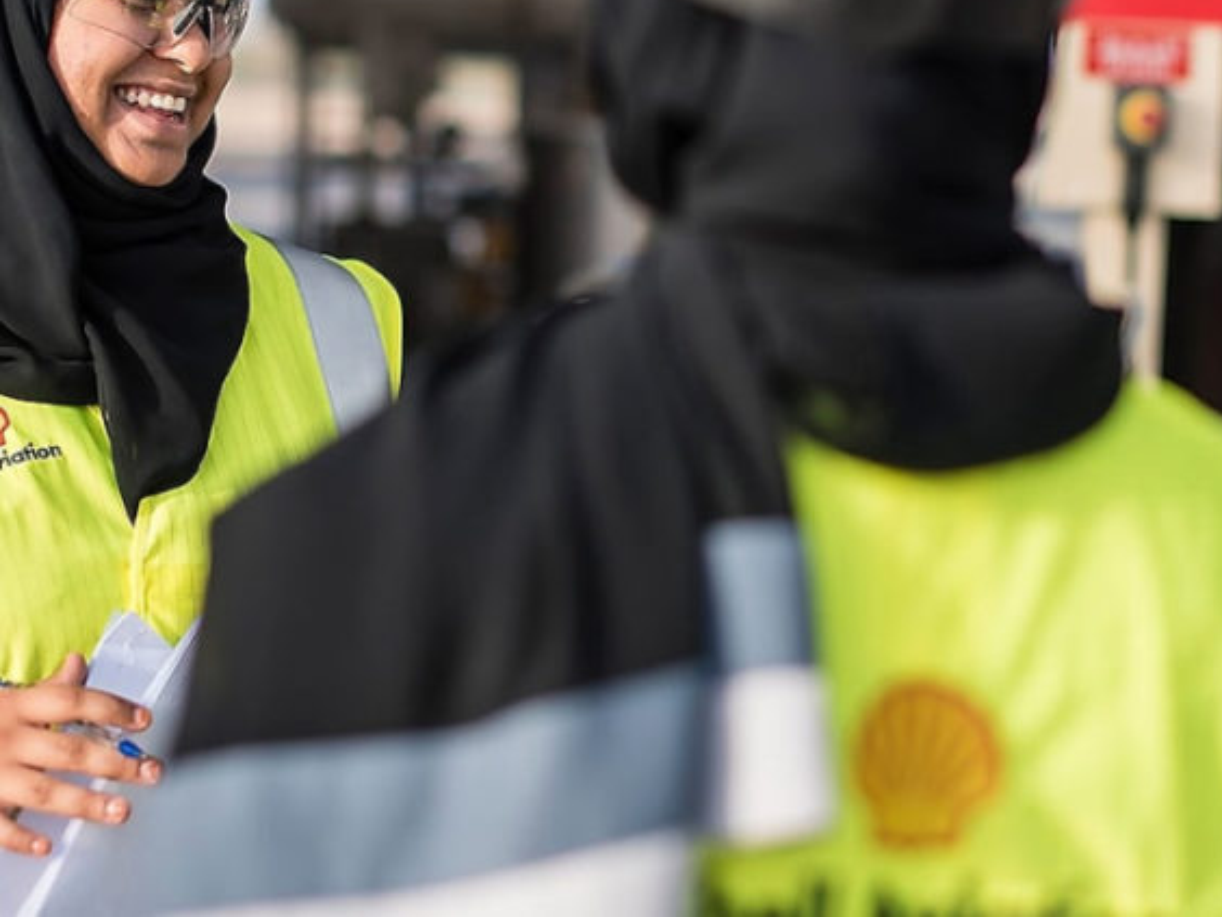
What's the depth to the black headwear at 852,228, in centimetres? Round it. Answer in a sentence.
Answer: The z-distance from the camera to the black headwear at 852,228 is 150 centimetres.
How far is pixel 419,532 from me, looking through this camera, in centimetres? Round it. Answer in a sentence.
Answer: In camera coordinates, pixel 419,532 has a depth of 146 centimetres.
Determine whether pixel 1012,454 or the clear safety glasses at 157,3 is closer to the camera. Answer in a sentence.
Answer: Of pixel 1012,454 and the clear safety glasses at 157,3, the one in front from the camera's view is pixel 1012,454.
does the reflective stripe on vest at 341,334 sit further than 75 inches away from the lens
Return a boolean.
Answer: True
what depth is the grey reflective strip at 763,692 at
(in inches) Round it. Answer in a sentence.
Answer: The grey reflective strip at 763,692 appears at a camera distance of 58 inches.
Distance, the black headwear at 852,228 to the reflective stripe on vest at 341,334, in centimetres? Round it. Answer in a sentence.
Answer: The straight-line distance between the black headwear at 852,228 and the reflective stripe on vest at 341,334 is 97 centimetres.
